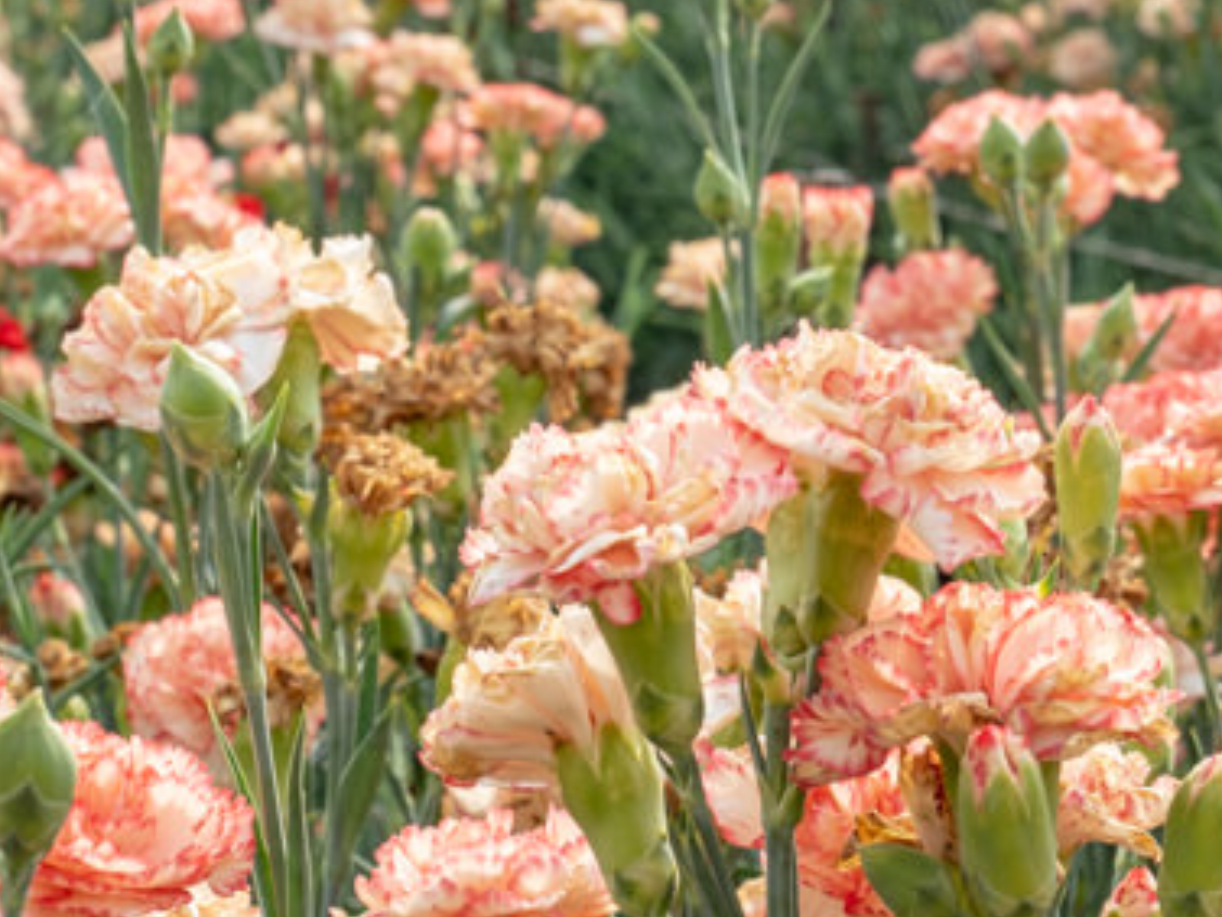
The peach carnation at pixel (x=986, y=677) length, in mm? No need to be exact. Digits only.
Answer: 61
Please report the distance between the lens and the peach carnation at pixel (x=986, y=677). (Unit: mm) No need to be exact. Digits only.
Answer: 619
